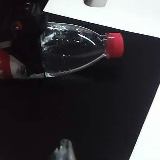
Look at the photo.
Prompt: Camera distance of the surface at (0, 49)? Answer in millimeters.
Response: Somewhere near 251 millimeters.

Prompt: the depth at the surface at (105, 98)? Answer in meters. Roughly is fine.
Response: Its depth is about 0.27 meters.

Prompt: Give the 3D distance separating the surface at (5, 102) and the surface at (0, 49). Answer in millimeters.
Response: ~63 millimeters

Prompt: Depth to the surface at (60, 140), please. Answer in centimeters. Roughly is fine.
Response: 23 centimeters from the camera.

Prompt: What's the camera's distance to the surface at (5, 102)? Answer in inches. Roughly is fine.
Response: Somewhere near 11 inches.

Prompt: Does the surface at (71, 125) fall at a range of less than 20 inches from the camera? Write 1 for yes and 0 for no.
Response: 1

